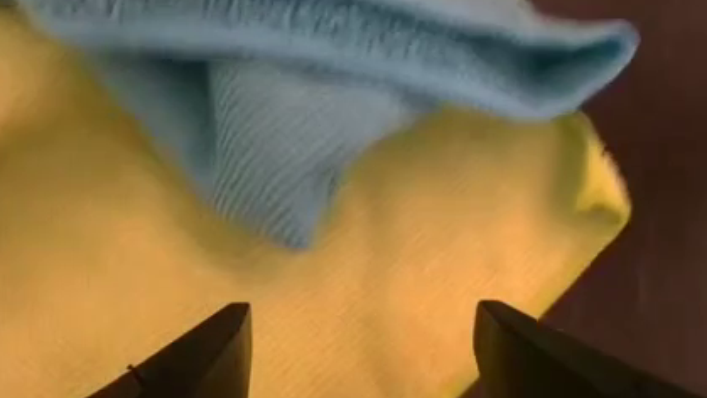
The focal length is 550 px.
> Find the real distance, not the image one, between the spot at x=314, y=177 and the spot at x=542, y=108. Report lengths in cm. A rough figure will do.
6 cm
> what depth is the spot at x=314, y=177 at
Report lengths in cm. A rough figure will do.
13 cm
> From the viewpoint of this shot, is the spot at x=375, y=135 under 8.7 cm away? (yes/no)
No
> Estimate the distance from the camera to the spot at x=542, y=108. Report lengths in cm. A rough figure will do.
14 cm
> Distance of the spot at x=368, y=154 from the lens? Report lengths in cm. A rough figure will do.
15 cm
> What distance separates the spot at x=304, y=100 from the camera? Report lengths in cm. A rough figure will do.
13 cm
